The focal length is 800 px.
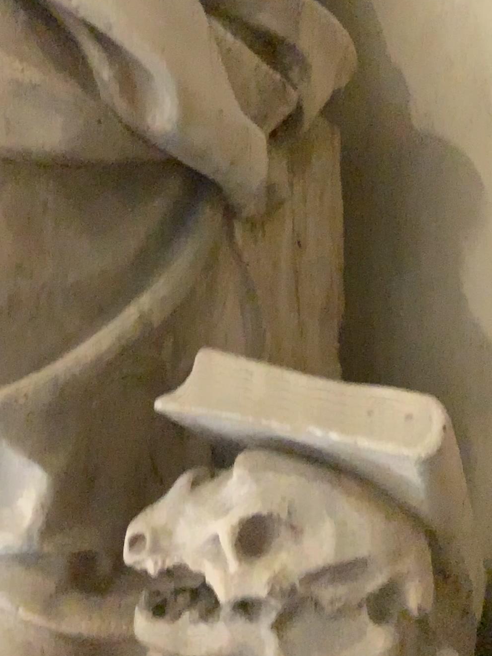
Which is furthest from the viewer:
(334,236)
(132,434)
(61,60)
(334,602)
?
(334,236)

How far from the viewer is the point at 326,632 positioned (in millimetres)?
1021

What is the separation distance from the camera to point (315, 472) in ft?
3.41

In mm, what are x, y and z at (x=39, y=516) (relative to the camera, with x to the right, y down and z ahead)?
(-299, 272, 1159)

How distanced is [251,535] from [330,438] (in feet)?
0.53

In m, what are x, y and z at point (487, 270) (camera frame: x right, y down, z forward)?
(0.49, -0.12, 1.63)

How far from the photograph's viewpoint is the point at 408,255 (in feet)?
5.98

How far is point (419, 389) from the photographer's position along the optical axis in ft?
5.89

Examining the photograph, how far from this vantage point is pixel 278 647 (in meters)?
1.02

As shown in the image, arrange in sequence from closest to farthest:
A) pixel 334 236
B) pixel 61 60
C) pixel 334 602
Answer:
pixel 334 602 < pixel 61 60 < pixel 334 236

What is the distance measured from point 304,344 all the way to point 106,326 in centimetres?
49

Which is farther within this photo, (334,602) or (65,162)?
(65,162)

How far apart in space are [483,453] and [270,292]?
1.78 ft

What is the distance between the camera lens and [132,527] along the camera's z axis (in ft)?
3.71

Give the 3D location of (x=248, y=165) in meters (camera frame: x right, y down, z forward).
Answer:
(0.00, -0.26, 1.28)

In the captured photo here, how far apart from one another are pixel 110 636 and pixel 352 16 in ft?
5.06

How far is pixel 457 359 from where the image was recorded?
169 cm

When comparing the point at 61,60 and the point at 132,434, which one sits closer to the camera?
the point at 61,60

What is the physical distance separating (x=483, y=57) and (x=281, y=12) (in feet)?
1.74

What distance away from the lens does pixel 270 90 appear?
1.37 m

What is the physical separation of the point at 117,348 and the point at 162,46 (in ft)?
1.45

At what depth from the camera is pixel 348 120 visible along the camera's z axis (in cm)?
200

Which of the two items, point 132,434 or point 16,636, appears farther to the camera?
point 132,434
